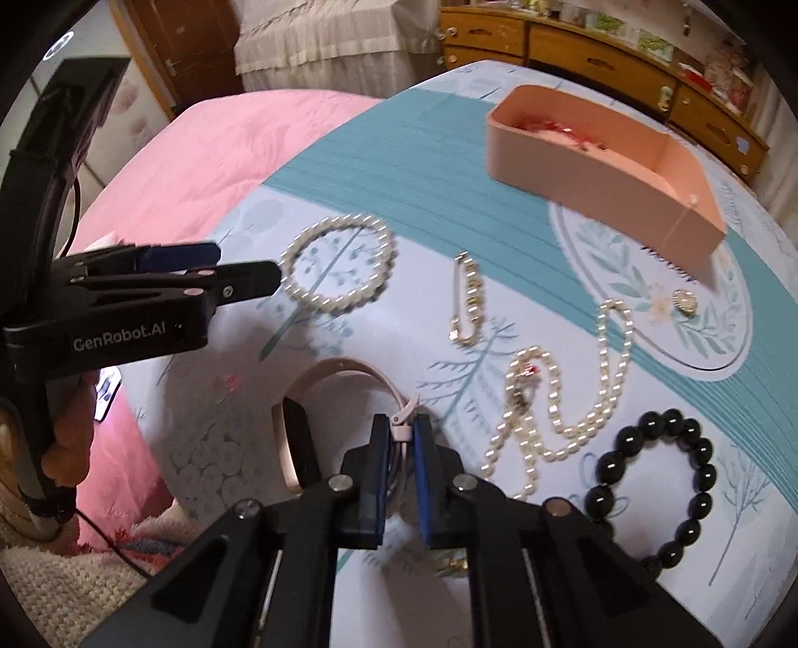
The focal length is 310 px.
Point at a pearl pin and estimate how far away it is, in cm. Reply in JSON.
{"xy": [469, 294], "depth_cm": 15.4}
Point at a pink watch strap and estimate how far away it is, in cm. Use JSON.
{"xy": [344, 367], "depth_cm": 14.3}
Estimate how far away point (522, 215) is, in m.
0.173
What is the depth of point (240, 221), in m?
0.215
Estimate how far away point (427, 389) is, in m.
0.139
